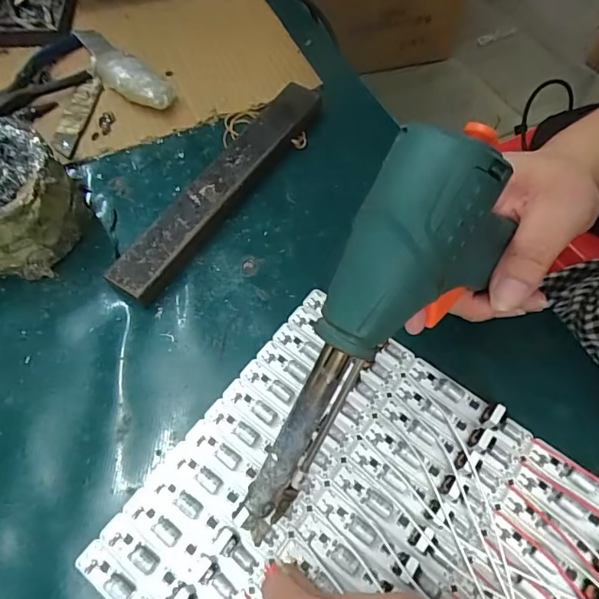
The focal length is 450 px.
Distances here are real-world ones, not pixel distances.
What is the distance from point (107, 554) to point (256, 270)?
0.578 feet

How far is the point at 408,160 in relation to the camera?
0.161 metres

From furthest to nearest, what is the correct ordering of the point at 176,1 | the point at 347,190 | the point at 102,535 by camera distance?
the point at 176,1 > the point at 347,190 > the point at 102,535

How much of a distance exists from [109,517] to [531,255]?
9.43 inches

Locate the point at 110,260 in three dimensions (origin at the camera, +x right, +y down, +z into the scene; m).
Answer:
(-0.125, -0.026, 0.301)

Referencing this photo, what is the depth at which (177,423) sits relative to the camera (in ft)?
0.831

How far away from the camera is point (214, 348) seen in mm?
276

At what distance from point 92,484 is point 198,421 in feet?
0.203

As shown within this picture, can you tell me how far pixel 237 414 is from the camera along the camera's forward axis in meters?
0.255

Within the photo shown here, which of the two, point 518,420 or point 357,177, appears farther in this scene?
point 357,177

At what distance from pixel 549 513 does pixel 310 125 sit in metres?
0.295

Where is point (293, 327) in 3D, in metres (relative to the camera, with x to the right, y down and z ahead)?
(-0.004, 0.017, 0.280)

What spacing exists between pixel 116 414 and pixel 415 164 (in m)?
0.206

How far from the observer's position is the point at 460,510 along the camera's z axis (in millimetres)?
233

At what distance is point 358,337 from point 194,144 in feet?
0.811

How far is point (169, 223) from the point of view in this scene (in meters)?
0.297

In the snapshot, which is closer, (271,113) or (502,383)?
(502,383)

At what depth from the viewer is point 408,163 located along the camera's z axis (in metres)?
0.161

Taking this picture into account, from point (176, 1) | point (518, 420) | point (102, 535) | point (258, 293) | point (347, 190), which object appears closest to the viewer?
point (102, 535)

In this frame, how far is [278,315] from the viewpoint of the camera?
0.284 metres

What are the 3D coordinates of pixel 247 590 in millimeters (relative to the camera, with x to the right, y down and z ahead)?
(-25, 139, 217)

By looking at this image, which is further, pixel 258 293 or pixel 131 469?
pixel 258 293

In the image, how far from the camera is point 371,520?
0.230 meters
